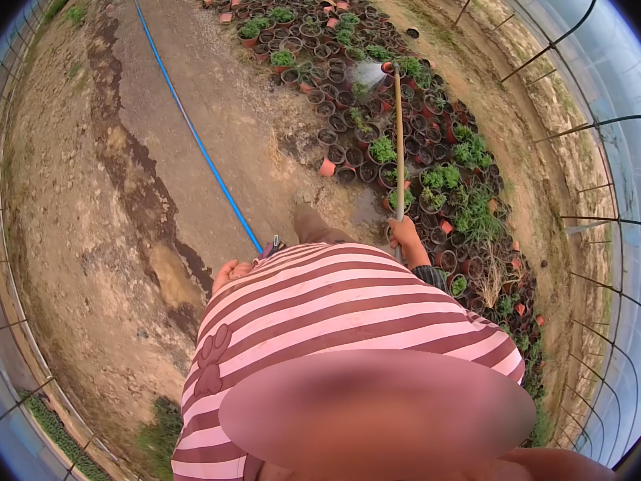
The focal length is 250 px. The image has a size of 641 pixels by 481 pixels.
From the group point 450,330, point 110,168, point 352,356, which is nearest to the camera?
point 352,356

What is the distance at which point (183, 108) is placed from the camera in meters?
1.329

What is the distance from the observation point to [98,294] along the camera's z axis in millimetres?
1359

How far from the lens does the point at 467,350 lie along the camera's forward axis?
0.173 m

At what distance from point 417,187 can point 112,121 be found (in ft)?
7.765

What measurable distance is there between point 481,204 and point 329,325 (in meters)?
1.721

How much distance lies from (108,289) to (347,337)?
2068mm

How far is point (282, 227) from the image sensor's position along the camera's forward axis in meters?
1.415

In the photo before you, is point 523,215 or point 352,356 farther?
point 523,215

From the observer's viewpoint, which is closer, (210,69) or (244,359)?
(244,359)

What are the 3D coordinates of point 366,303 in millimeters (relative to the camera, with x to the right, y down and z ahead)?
(43, 58, 221)

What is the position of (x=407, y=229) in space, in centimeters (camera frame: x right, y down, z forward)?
(21.1, -2.8, 57.7)

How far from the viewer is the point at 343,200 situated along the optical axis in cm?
149.5

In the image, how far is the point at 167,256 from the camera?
135.7 cm

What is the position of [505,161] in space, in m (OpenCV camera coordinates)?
(1.672, -0.723, 1.689)

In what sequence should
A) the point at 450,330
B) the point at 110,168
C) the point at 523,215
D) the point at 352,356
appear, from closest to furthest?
the point at 352,356 < the point at 450,330 < the point at 110,168 < the point at 523,215

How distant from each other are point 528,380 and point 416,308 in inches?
120.49

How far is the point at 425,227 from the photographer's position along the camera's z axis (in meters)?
1.466

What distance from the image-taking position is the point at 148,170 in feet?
4.399

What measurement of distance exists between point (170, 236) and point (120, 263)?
1.677ft

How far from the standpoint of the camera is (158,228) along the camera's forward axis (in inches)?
53.41

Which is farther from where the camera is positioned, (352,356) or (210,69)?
(210,69)

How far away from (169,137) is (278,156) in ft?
2.643
